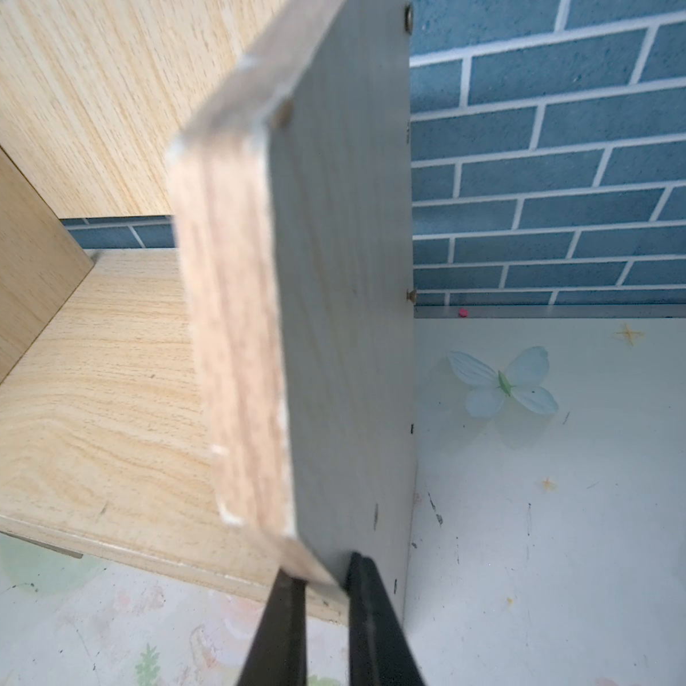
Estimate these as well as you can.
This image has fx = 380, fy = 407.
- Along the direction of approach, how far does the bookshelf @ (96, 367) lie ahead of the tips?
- Roughly 11.0 centimeters.
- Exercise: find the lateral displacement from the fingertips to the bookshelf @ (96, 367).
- 11.4 centimeters to the left.
